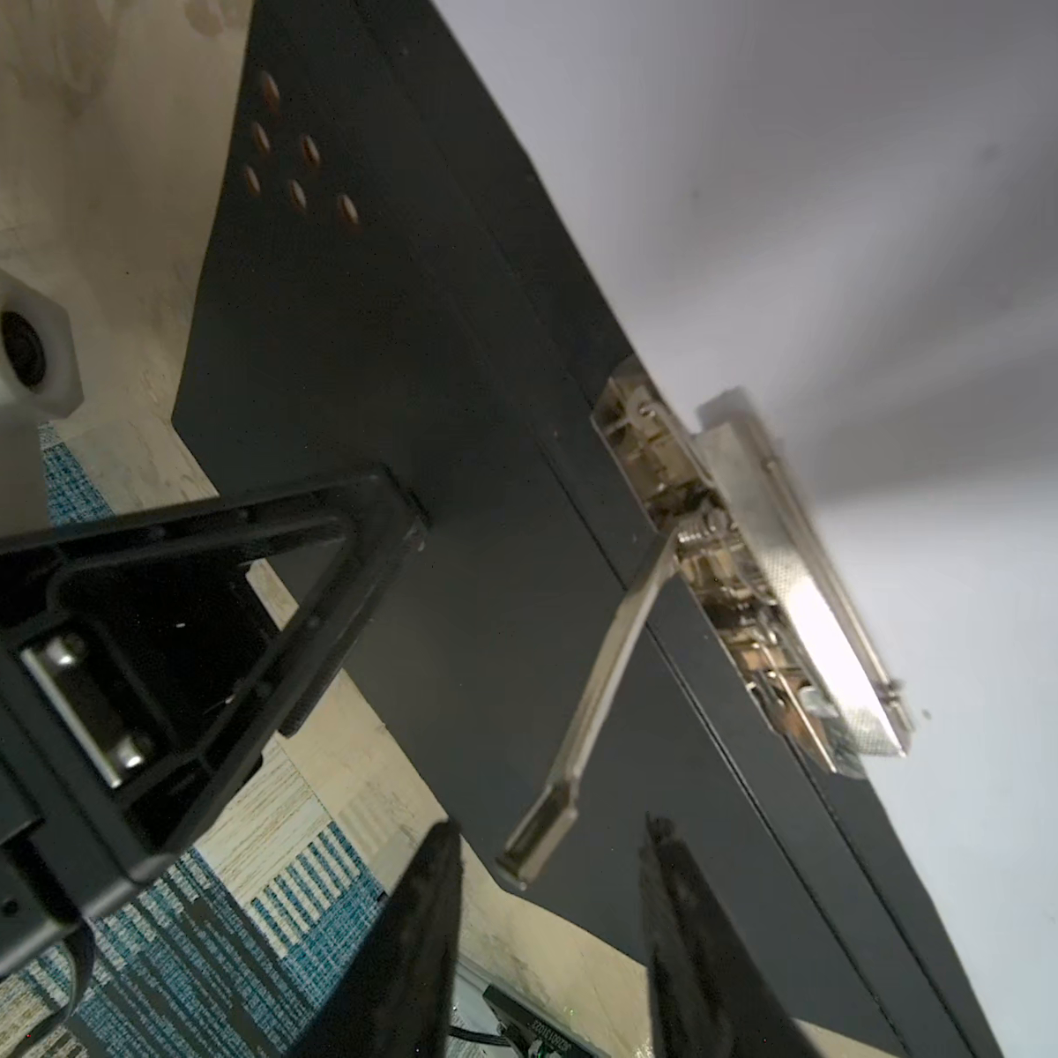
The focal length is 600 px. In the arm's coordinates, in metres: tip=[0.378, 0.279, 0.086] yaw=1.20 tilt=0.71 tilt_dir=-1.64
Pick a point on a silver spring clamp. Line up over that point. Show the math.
Silver spring clamp: at (741, 567)
Where the gripper would land: (572, 825)
Offset right in the picture ≈ 0.001 m
Offset up in the picture ≈ 0.017 m
Picture right, in the arm's axes = (cos(yaw), sin(yaw)) = (cos(1.20), sin(1.20)) = (0.362, 0.932)
Picture up, in the arm's axes = (-sin(yaw), cos(yaw)) = (-0.932, 0.362)
Move = offset right × picture right + offset up × picture up = 0.001 × (0.362, 0.932) + 0.017 × (-0.932, 0.362) = (-0.015, 0.007) m
Target = tip + move = (0.378, 0.279) + (-0.015, 0.007) = (0.363, 0.286) m
Length of the move = √((-0.015)² + 0.007²) = 0.017 m
Lined up to begin with (within 0.02 m)? 0.017 < 0.02, so yes
